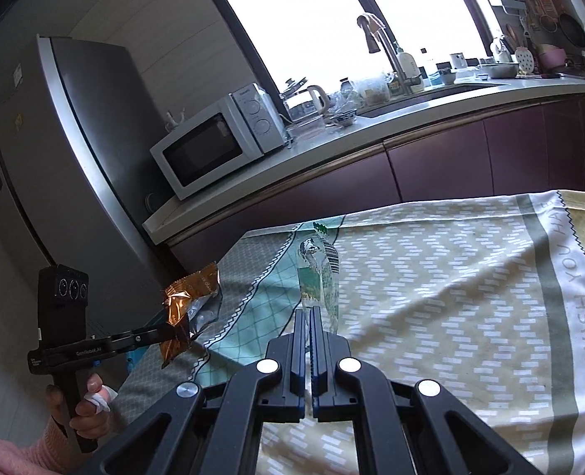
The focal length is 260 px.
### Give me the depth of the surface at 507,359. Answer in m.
about 0.128 metres

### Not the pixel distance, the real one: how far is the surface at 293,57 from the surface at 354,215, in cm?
about 111.4 centimetres

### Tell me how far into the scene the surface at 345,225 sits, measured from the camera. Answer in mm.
about 394 millimetres

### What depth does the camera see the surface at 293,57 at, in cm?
about 106.6 centimetres

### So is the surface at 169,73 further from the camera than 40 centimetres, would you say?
yes

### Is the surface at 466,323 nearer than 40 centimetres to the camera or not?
yes

